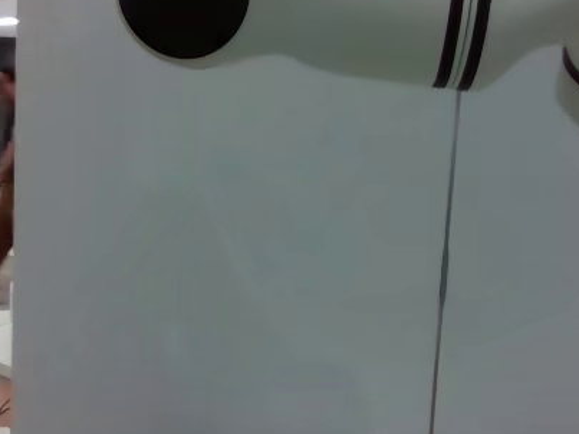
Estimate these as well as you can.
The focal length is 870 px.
Q1. If I'm looking through this camera, how far away is the surface at (177, 378)?
A1. 75.7 cm

Q2. Could you tell me how far apart the surface at (434, 388) and the pale wall panel at (242, 272) really are?
A2. 19.6 cm

Q3. Estimate how far from the lens the pale wall panel at (242, 272) is.
A3. 74.7 cm

Q4. Depth estimate for the surface at (217, 214), please.
A4. 74.4 cm

Q5. How much distance separates the camera from the surface at (216, 213)?
A5. 74.4 cm

Q6. At what distance from the camera does the surface at (438, 395) appear?
A6. 75.0 cm

Q7. Estimate the camera's range to the surface at (461, 119).
A7. 73.0 cm

